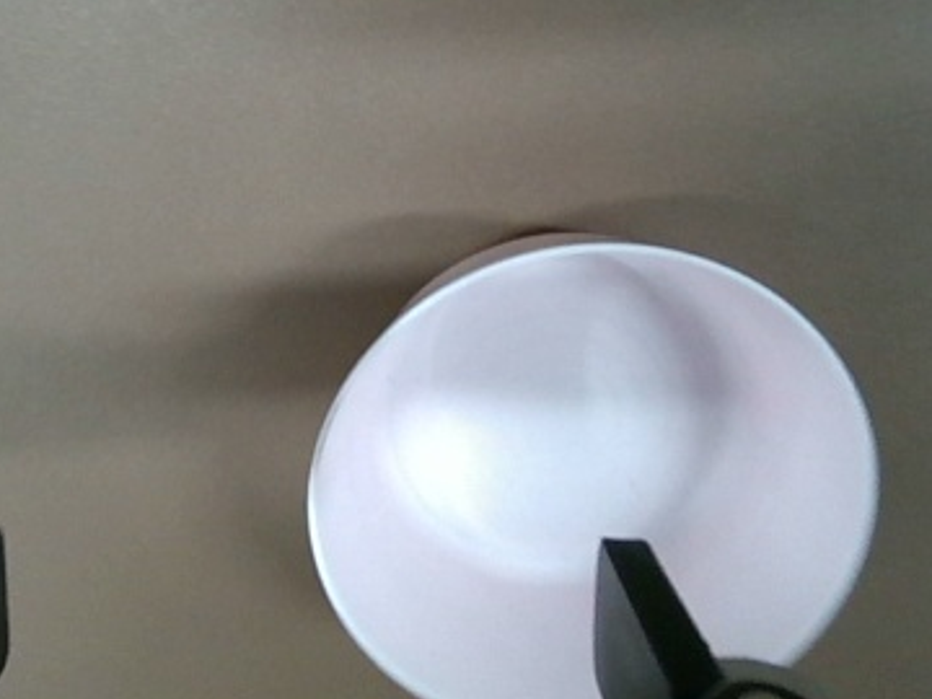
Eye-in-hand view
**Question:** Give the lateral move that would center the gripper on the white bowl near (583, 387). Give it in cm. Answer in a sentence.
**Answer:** The lateral move that lines the hand up with the white bowl near (583, 387) is 6 centimeters right.

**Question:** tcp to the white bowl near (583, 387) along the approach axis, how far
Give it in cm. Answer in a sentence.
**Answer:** Along where the gripper points, the separation between its tips and the white bowl near (583, 387) is 8 centimeters.

